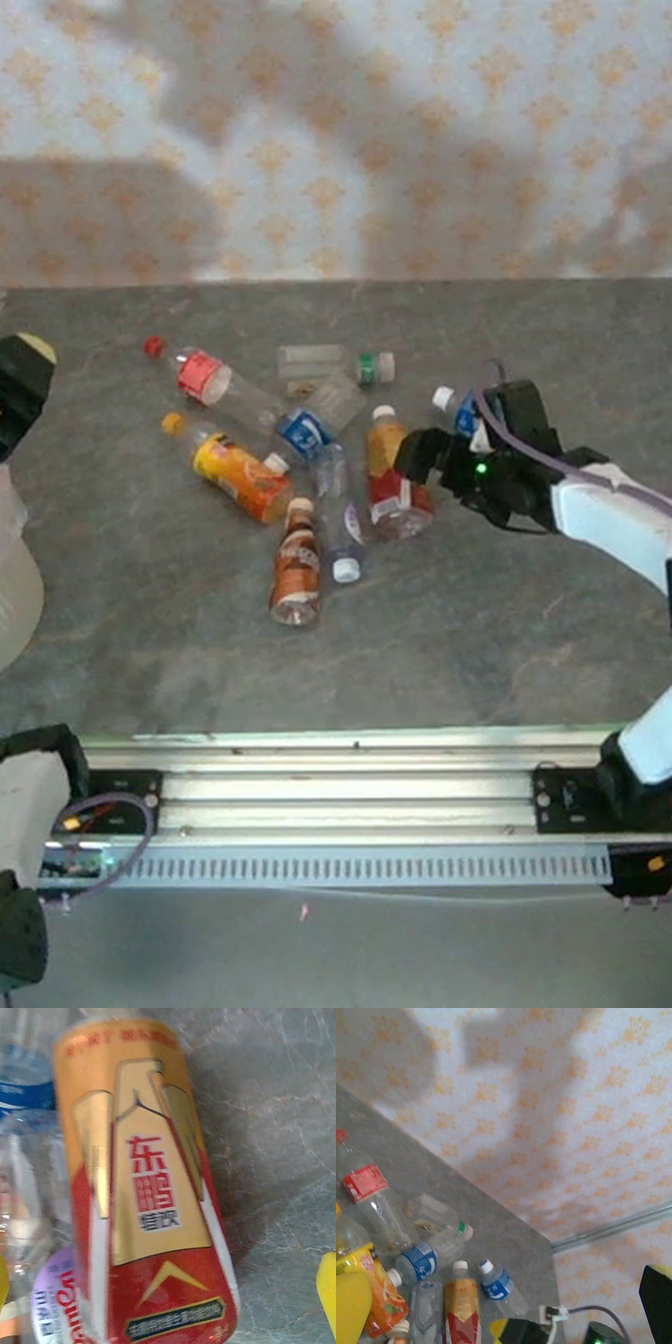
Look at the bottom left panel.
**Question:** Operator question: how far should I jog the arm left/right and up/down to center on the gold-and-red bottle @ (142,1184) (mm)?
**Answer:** 7mm left; 9mm up.

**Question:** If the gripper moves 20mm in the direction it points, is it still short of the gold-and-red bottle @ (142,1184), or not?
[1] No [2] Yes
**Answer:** 2

